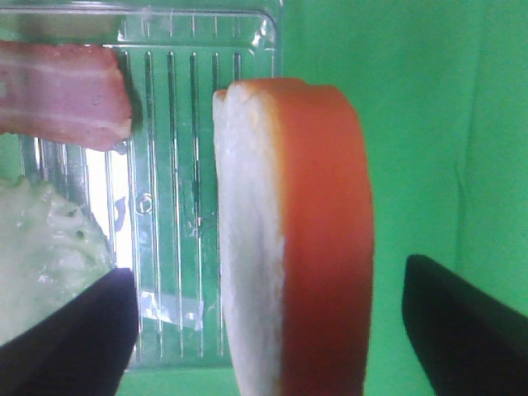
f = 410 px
The gap between the jaw tips and the bacon strip seen at x=63, y=92 is about 15 centimetres.
Reaching the bread slice seen at x=295, y=218 means the fingers travel 1 centimetre to the right, 4 centimetres up and 3 centimetres back.
